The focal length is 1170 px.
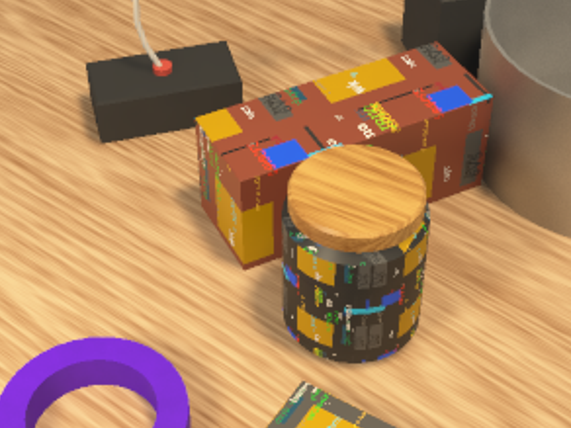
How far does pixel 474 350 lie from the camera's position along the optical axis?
0.730m

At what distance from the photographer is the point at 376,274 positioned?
2.174ft

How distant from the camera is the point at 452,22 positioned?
870mm

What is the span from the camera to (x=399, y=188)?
2.206 ft

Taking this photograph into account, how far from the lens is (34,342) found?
0.736 metres

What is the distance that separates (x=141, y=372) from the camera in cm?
68.8

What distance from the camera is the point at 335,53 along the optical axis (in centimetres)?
95.7

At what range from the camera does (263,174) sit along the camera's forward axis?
2.393 ft

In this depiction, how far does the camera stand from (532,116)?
0.757 meters
